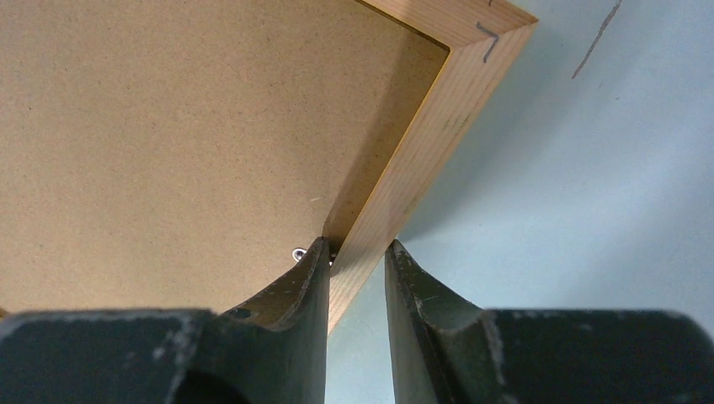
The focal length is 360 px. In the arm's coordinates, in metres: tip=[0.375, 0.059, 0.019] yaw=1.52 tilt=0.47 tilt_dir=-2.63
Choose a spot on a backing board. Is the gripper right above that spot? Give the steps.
Backing board: at (168, 135)
Where the gripper would land: (358, 245)
Offset right in the image ≈ -0.082 m
Offset up in the image ≈ 0.040 m
Image right, in the arm's axes = (cos(yaw), sin(yaw)) = (cos(1.52), sin(1.52)) = (0.051, 0.999)
Image up, in the arm's axes = (-sin(yaw), cos(yaw)) = (-0.999, 0.051)
Move = offset right · image right + offset up · image up = -0.082 · (0.051, 0.999) + 0.040 · (-0.999, 0.051) = (-0.044, -0.080) m
Target = tip + move = (0.375, 0.059) + (-0.044, -0.080) = (0.331, -0.021) m
Length of the move = √((-0.044)² + (-0.080)²) = 0.091 m
Lined up (within 0.02 m)? 0.091 ≥ 0.02, so no
